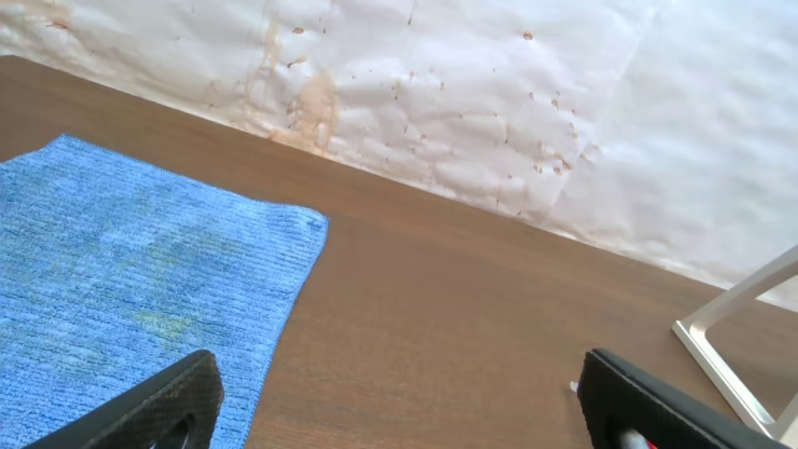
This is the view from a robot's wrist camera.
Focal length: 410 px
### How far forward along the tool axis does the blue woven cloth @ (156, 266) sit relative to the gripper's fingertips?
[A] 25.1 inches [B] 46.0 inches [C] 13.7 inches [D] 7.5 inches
[D]

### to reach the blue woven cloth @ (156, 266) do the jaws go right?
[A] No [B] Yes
[A]

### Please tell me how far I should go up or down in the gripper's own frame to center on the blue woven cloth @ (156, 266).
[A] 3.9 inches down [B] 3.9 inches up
[A]

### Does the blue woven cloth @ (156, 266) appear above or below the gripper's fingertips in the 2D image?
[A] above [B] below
[A]

